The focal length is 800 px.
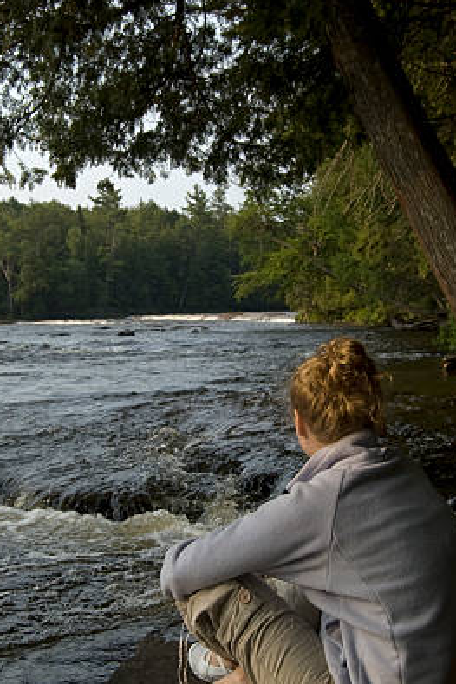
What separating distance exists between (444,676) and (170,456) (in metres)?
6.48

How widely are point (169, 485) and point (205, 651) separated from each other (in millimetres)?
4445

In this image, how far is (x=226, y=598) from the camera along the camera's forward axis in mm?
2560

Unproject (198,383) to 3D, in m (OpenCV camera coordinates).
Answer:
(-0.56, 0.78, 14.91)

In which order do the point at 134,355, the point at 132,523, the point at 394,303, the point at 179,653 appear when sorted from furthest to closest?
the point at 394,303
the point at 134,355
the point at 132,523
the point at 179,653

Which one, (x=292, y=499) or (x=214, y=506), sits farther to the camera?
(x=214, y=506)

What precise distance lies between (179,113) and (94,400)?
552cm

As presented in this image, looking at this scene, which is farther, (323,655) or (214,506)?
(214,506)

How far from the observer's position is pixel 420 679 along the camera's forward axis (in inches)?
88.8

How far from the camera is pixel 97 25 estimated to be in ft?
26.0

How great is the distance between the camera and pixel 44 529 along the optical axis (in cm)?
655

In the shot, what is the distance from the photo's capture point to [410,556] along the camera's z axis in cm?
225

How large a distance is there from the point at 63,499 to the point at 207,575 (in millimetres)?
5064

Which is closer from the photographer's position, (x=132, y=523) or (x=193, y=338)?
(x=132, y=523)

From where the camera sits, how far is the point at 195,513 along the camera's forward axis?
707 cm

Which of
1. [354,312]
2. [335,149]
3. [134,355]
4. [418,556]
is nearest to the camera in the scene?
[418,556]

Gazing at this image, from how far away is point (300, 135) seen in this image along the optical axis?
8.38 metres

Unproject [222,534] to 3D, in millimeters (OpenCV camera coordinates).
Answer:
(-17, 591, 2448)

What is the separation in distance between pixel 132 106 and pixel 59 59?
1.08 meters

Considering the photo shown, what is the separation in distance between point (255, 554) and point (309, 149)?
6950 mm

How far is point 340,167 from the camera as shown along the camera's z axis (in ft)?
34.2

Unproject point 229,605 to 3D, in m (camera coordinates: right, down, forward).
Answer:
(0.00, 0.85, 2.57)

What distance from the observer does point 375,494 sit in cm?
226
